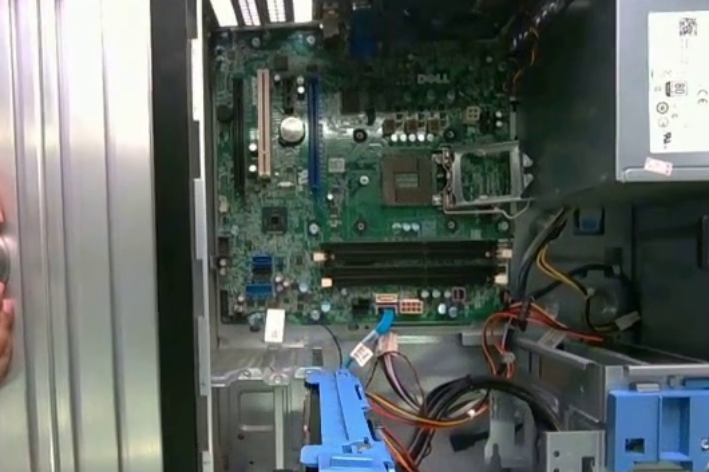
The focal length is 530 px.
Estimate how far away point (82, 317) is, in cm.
46.6
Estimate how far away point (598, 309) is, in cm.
44.5
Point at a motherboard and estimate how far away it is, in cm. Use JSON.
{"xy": [371, 179], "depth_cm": 43.8}
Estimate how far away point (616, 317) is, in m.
0.442
